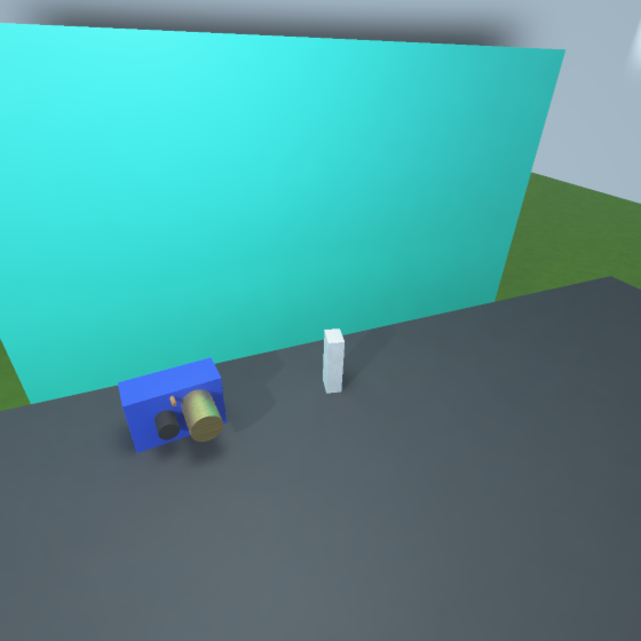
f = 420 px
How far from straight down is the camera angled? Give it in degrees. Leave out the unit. 58
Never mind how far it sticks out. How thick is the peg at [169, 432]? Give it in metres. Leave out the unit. 0.03
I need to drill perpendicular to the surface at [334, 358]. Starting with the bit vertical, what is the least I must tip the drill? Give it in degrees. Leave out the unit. 90
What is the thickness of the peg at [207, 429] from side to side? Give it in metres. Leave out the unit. 0.04
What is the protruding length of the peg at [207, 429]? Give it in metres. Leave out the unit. 0.06
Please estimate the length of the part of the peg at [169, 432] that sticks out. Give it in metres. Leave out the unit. 0.03
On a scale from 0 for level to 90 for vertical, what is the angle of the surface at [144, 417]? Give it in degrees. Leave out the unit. 90
